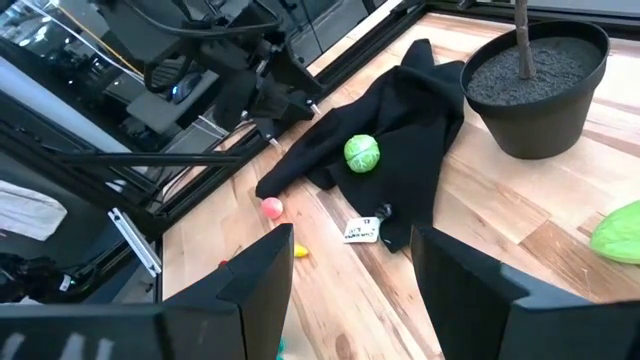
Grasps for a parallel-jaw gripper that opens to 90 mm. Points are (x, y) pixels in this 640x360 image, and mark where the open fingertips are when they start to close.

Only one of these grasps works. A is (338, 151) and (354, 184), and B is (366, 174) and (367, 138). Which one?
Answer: B

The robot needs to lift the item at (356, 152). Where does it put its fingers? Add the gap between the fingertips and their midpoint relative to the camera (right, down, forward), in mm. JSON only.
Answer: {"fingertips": [[344, 170], [384, 141]], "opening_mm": 71, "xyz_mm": [55, -35, 464]}

